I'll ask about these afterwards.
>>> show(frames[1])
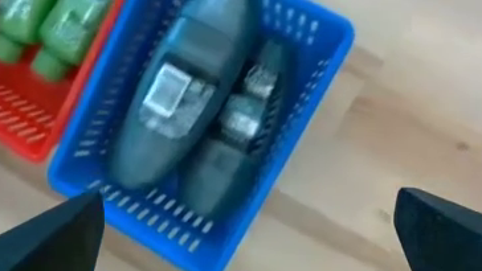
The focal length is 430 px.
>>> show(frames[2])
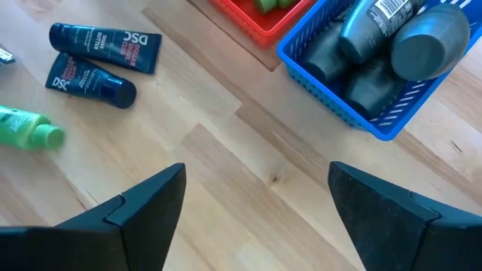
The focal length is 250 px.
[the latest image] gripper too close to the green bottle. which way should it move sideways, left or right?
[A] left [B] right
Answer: [B]
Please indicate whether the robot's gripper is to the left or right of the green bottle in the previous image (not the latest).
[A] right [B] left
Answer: [A]
